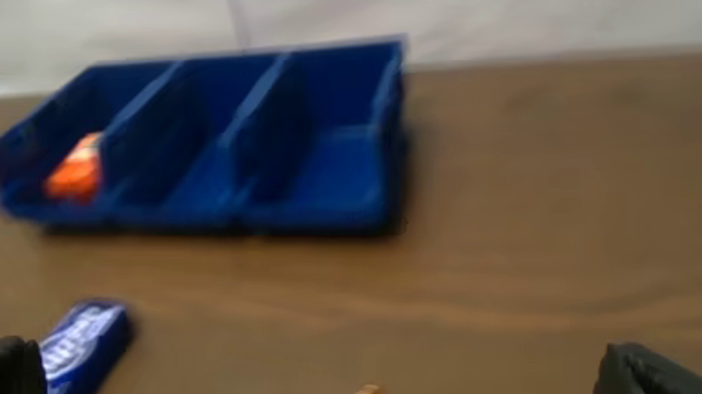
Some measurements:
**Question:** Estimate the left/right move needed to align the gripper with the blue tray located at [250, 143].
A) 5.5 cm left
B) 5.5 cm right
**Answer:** A) 5.5 cm left

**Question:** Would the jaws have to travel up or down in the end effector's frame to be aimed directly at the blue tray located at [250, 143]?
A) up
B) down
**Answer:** B) down

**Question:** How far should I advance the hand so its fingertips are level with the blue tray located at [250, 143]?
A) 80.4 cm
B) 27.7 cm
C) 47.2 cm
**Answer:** B) 27.7 cm

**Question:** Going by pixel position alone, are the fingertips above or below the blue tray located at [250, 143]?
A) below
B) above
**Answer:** A) below

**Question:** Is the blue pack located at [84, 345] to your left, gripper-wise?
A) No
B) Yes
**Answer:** B) Yes

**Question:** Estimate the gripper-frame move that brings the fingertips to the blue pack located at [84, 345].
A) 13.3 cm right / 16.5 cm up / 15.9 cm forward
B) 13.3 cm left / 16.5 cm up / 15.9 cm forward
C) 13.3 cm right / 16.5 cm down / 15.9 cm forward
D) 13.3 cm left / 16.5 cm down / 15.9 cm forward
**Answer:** D) 13.3 cm left / 16.5 cm down / 15.9 cm forward

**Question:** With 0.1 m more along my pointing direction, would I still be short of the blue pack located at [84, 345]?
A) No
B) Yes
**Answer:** B) Yes

